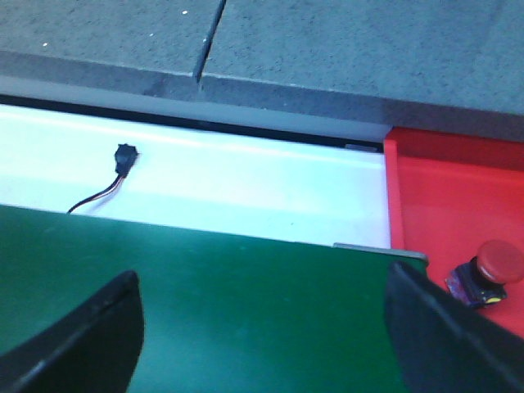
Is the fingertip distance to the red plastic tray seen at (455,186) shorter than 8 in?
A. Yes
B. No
B.
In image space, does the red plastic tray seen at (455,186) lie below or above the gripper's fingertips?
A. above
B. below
A.
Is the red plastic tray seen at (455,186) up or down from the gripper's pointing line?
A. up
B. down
B.
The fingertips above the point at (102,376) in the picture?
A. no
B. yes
B.
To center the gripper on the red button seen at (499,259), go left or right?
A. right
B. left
A.
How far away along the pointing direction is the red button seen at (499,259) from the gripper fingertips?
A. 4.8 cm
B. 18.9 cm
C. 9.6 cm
B.
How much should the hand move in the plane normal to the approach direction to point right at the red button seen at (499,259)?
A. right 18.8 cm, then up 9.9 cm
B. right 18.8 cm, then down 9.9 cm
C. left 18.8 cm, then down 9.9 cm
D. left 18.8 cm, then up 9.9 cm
B.
